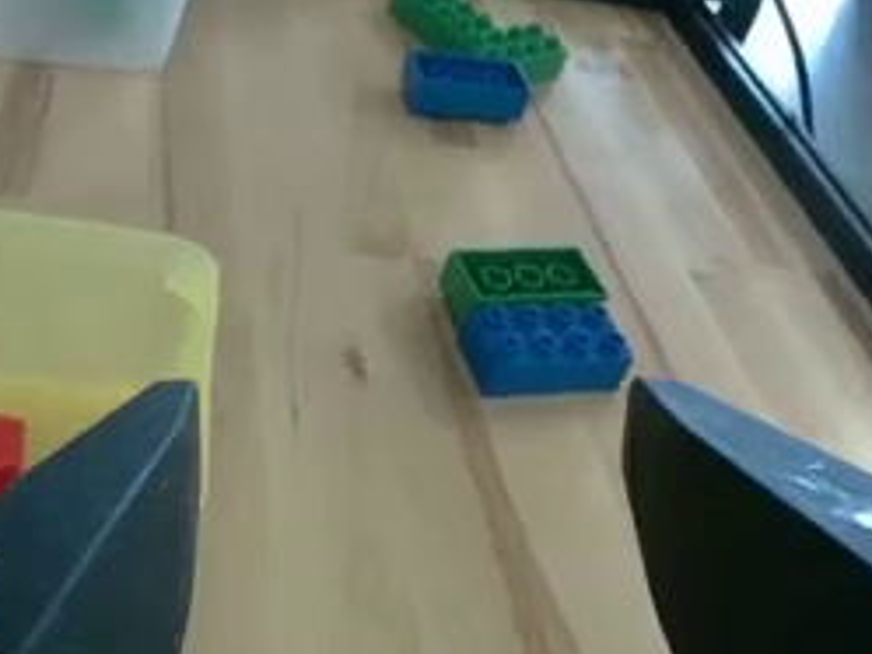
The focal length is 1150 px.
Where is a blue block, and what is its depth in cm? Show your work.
Location: (460, 85)
Opposite edges: (403, 82), (528, 91)
Size in the image = sqrt((528 - 403)**2 + (91 - 82)**2) = 125 px
True size ~ 6.9 cm
Distance from the camera = focal length * true size / size in the image = 1150 * 6.9 / 125 = 63.5 cm
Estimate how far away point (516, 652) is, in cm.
36.5
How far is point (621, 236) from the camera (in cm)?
56.5
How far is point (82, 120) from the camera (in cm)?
53.8
